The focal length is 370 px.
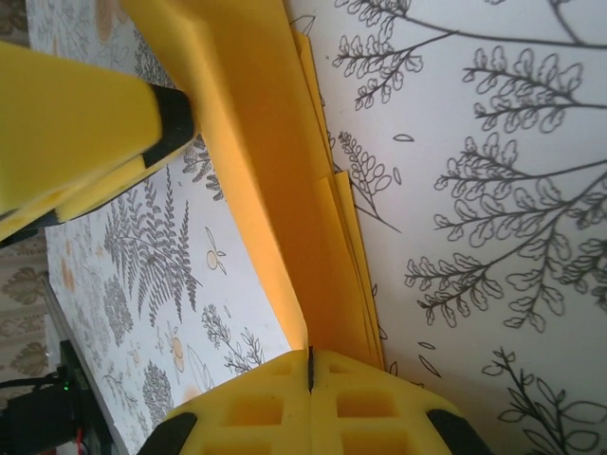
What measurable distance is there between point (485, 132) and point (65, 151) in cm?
8.3

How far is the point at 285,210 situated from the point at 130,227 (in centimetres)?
17.0

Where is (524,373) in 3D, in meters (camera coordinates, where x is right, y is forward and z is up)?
(0.039, 0.065, -0.026)

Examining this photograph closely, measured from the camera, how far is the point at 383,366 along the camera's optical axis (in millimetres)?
88

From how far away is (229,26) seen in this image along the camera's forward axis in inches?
3.61

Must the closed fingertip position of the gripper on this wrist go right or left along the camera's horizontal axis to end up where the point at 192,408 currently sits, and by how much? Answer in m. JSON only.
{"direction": "left", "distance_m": 0.021}

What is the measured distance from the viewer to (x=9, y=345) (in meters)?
0.621

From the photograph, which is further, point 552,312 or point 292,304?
point 292,304

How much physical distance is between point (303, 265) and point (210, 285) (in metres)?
0.075

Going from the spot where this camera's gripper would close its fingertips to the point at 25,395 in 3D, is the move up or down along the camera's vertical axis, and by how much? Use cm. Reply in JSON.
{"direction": "down", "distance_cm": 13.9}

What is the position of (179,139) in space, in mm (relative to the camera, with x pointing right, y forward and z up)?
(-39, 115, 27)

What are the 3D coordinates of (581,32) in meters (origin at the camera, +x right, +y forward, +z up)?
(0.041, 0.054, 0.029)

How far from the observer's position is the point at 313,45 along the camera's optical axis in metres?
0.096

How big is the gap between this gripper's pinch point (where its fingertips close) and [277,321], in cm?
2.9

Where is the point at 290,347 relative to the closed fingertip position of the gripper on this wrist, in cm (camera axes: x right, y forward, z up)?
(-0.6, 2.2, -0.2)

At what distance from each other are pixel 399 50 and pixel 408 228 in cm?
3.7

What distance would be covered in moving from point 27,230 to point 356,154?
5.13 inches

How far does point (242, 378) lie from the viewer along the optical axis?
0.075 meters

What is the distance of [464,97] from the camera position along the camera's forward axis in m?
0.068

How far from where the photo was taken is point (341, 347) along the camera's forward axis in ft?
0.301

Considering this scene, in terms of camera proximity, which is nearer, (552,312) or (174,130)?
(552,312)

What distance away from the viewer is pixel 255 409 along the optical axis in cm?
7.1

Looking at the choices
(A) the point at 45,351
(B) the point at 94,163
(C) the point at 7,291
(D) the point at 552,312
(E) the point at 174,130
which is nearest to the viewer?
(D) the point at 552,312

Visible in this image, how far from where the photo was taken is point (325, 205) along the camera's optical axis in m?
0.093

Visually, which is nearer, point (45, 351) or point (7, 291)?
point (7, 291)

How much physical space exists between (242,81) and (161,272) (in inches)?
5.26

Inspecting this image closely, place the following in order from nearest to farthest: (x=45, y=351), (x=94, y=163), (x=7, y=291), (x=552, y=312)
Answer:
(x=552, y=312)
(x=94, y=163)
(x=7, y=291)
(x=45, y=351)
